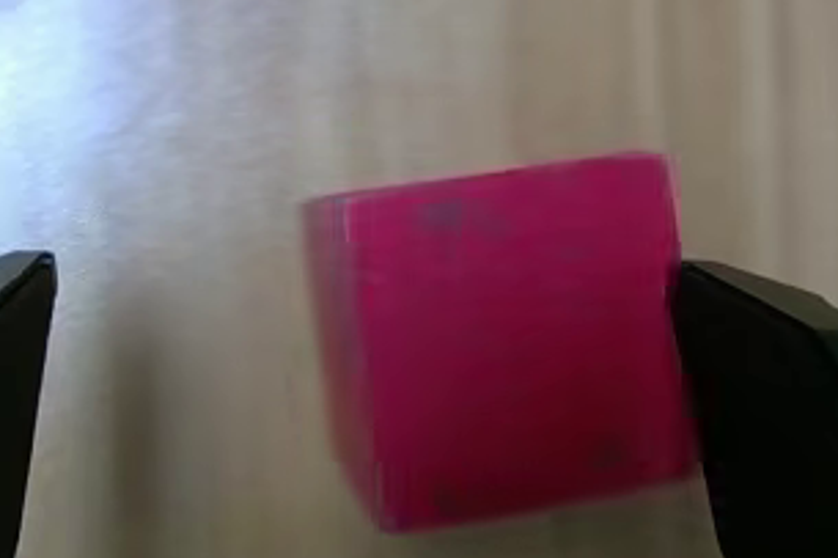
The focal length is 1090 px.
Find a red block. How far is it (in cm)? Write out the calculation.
Position in the image: (506, 328)
Opposite edges: (483, 174), (531, 512)
Apparent size = √((531 − 483)² + (512 − 174)²) = 341 px
Physical size ≈ 3.7 cm
Distance = focal length × physical size / apparent size = 1090 × 3.7 / 341 = 11.8 cm
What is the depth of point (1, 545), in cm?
10.5
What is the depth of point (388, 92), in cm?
16.6
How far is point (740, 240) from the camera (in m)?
0.17
